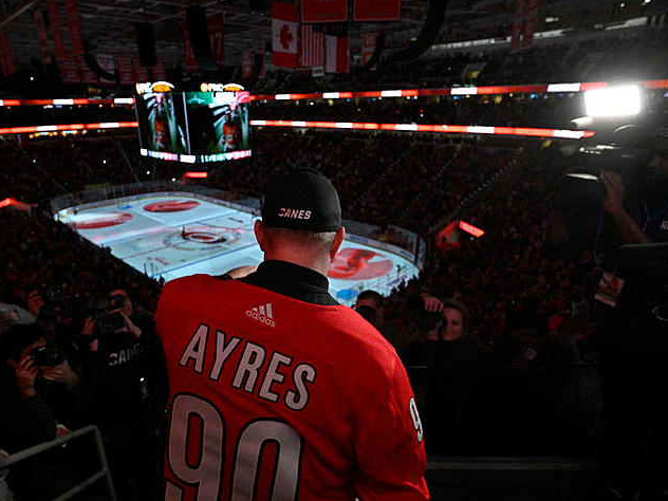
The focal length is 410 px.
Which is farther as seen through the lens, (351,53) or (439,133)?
(351,53)

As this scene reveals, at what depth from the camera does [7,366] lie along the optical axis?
8.86 ft

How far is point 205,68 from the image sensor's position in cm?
1534

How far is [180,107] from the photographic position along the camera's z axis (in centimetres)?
2008

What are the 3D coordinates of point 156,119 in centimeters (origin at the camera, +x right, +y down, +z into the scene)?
(-948, -696, 2103)

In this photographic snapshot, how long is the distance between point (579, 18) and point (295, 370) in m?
27.6

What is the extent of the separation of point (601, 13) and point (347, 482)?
27.2 meters

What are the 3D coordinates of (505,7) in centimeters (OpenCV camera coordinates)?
(836, -1199, 2199)

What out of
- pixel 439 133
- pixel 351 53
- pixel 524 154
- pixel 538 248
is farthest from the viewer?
pixel 351 53

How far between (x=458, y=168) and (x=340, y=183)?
7.25 meters

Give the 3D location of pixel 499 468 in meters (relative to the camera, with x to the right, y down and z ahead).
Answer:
(1.33, 1.79, 3.42)

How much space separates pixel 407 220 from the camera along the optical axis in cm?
2190

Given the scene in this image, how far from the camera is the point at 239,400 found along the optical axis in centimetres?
130

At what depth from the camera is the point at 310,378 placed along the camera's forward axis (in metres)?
1.26

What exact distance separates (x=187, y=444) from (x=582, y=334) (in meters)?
7.69

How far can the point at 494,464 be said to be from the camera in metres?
3.46

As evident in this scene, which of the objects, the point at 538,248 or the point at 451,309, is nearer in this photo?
the point at 451,309

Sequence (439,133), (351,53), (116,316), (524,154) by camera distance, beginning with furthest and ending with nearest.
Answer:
(351,53) → (439,133) → (524,154) → (116,316)

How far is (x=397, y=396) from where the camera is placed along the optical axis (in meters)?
1.31

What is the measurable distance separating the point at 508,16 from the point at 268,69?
2729 cm

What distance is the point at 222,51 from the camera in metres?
16.9

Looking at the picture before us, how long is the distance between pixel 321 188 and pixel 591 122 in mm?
2988

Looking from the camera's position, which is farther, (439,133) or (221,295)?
(439,133)
